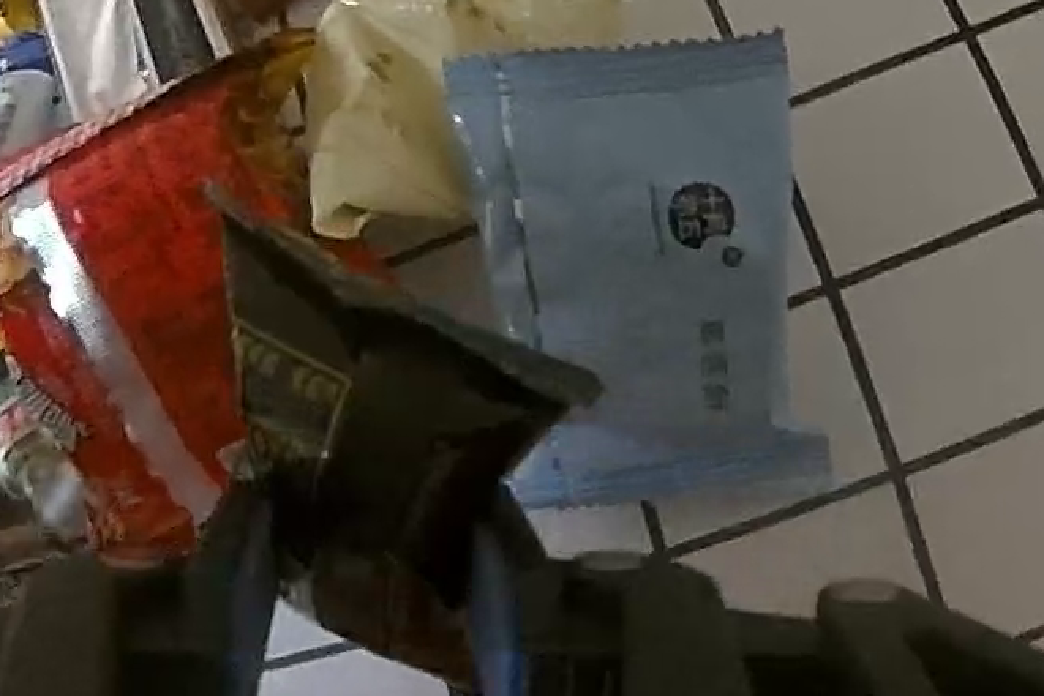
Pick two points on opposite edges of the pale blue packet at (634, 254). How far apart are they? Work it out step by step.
Actual size ≈ 8.1 cm
Endpoints: (613, 47), (660, 495)
Size in the image = √((660 − 613)² + (495 − 47)²) = 450 px
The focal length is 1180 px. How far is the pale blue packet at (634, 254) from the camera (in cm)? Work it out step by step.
Distance = focal length × actual size / size in the image = 1180 × 8.1 / 450 = 21.2 cm
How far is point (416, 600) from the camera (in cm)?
13.3
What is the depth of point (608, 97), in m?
0.198
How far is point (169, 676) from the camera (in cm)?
9.2
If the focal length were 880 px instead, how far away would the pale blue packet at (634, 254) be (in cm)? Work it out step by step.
Distance = focal length × actual size / size in the image = 880 × 8.1 / 450 = 15.8 cm
